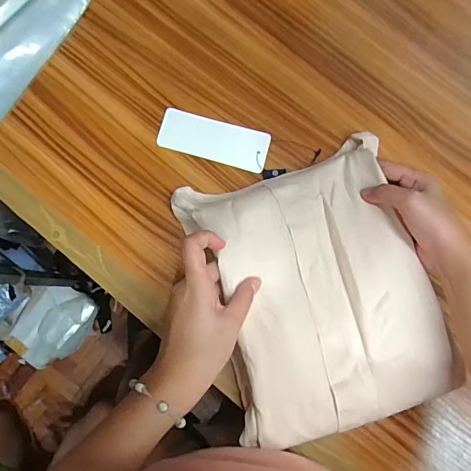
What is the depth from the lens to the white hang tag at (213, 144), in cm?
46.7
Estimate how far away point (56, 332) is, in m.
1.192
